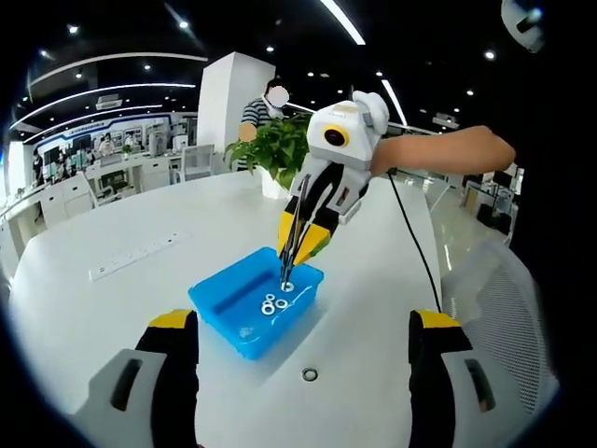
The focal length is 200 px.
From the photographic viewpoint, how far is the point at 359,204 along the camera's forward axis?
0.209m

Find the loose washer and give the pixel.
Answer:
(310, 374)

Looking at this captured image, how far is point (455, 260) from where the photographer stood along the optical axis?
1970 millimetres

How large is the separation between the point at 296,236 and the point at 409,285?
11.53 inches

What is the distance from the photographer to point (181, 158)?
2.153 meters

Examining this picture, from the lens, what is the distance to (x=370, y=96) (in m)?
0.171

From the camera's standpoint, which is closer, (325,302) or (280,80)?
(325,302)

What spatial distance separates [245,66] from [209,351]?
3.756 metres

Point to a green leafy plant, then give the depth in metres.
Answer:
(281, 150), 0.630 metres

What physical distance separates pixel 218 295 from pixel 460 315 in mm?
448

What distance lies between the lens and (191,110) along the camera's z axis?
14.532ft

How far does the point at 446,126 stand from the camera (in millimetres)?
4019

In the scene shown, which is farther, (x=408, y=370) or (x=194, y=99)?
(x=194, y=99)

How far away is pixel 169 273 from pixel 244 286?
0.161 meters

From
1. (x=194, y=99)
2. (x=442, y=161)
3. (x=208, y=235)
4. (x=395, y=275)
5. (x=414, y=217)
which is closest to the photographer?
(x=442, y=161)

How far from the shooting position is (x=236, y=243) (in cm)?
44.2

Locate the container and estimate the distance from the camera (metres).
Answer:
(219, 299), 0.268 metres

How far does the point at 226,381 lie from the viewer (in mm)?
160

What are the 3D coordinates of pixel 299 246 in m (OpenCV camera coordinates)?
(-0.002, 0.022, 0.196)

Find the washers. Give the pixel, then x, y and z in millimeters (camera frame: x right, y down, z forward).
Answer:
(275, 304), at (-41, 123, 282)

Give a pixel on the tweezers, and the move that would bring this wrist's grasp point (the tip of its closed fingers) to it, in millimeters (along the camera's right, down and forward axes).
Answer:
(290, 255), offset (-15, -27, 82)

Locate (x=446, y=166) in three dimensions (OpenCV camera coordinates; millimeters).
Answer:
(224, -90, 237)
